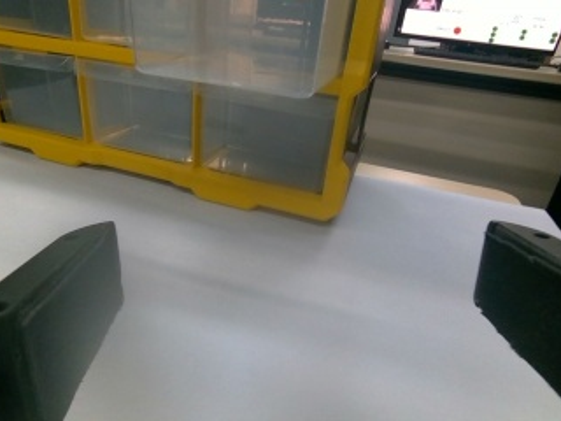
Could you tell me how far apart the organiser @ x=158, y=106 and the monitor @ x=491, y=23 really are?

Looks like 158.8 centimetres.

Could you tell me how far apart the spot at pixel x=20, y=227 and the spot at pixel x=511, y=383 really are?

Looks like 32.9 centimetres.

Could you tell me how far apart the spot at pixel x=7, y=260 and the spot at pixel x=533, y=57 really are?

Looks like 180.9 centimetres.

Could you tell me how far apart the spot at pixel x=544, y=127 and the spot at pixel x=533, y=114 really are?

Looks like 5.9 centimetres.

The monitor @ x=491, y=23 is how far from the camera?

147.7 centimetres or so.

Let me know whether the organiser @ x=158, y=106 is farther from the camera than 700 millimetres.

Nope

